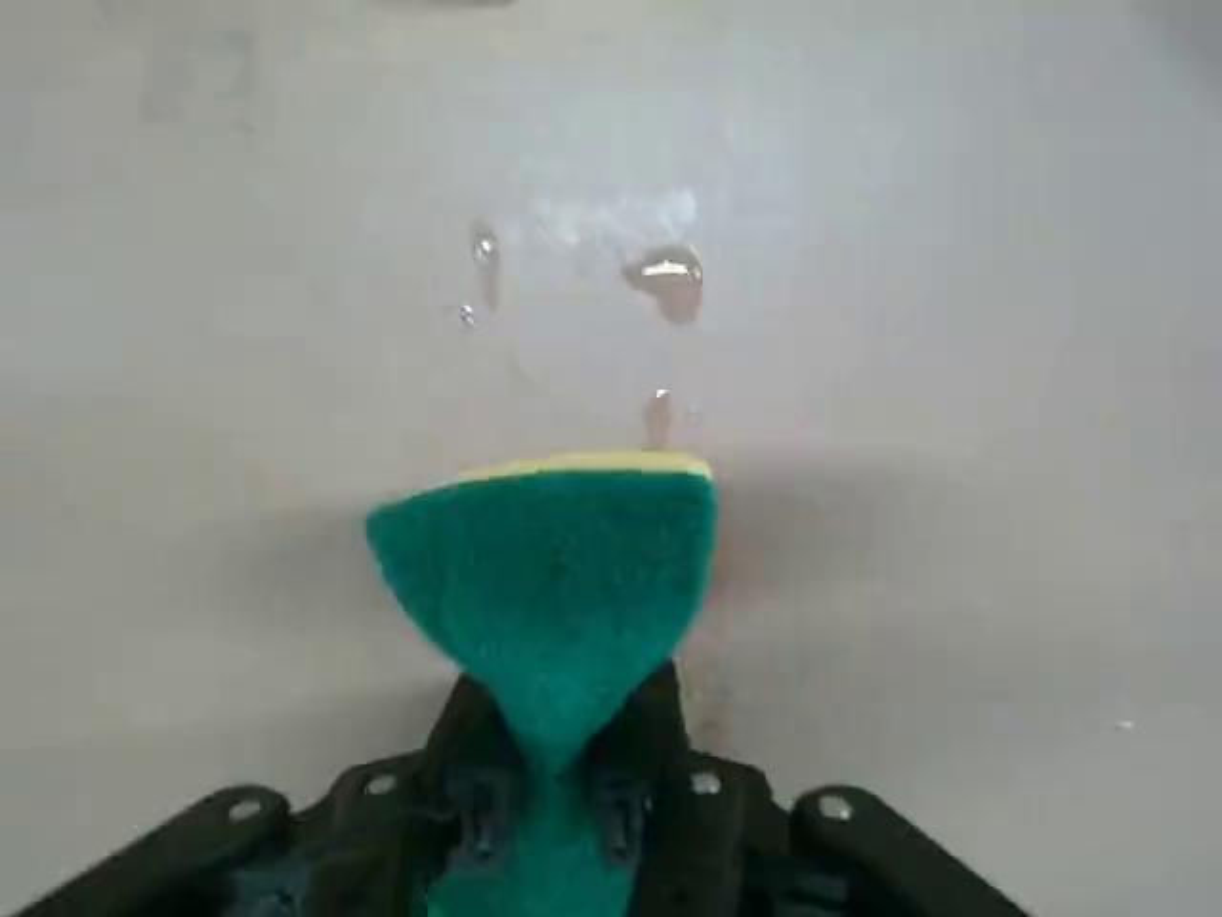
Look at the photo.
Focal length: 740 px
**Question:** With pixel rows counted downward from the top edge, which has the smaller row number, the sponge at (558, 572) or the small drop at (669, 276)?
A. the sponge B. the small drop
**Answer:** B.

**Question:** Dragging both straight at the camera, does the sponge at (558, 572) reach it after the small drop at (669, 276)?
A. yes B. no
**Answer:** B.

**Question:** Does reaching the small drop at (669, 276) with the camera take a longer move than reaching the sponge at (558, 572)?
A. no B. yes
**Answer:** B.

